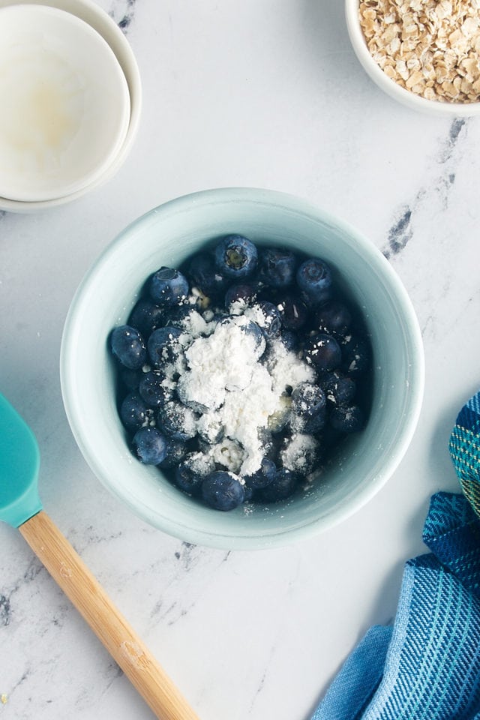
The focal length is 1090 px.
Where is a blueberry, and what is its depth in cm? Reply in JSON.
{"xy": [308, 409], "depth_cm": 42.9}
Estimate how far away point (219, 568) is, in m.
0.507
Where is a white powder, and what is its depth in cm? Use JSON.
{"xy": [235, 390], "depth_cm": 42.9}
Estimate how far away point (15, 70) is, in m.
0.504
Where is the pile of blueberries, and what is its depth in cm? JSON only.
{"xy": [287, 320], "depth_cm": 44.5}
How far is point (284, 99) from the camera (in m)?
0.512
